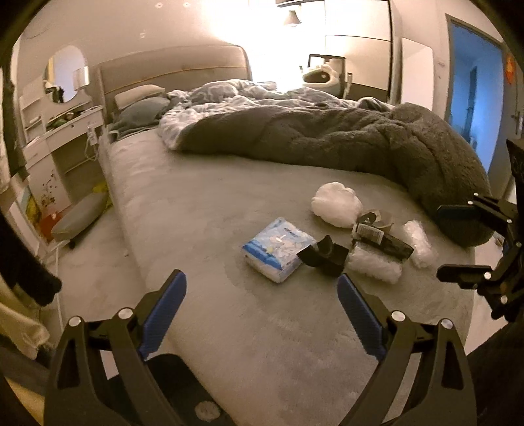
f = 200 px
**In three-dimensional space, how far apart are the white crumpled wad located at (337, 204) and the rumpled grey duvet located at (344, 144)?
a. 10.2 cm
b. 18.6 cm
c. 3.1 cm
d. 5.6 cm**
b

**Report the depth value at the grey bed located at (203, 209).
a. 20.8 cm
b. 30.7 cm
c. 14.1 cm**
b

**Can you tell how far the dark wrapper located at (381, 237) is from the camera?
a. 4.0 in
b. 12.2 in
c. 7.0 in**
c

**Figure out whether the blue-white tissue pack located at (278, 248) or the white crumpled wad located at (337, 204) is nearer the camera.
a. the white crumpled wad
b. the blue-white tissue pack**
b

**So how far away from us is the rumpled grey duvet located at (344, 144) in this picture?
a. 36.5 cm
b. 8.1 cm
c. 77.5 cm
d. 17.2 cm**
a

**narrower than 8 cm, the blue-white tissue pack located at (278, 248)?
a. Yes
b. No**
a

